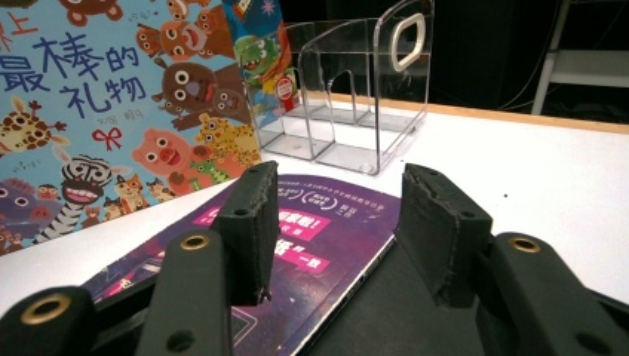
How far from the camera would you say the black book at pixel column 386, row 312 is?
roughly 15.8 cm

From the camera, how far is the spot at pixel column 448, row 17?
roughly 167.1 cm

Find the depth of the spot at pixel column 481, row 160.
roughly 32.1 cm

What distance separates the spot at pixel column 456, row 20 from the camera?
roughly 163.0 cm

Estimate depth: the spot at pixel column 285, row 165.
roughly 36.7 cm

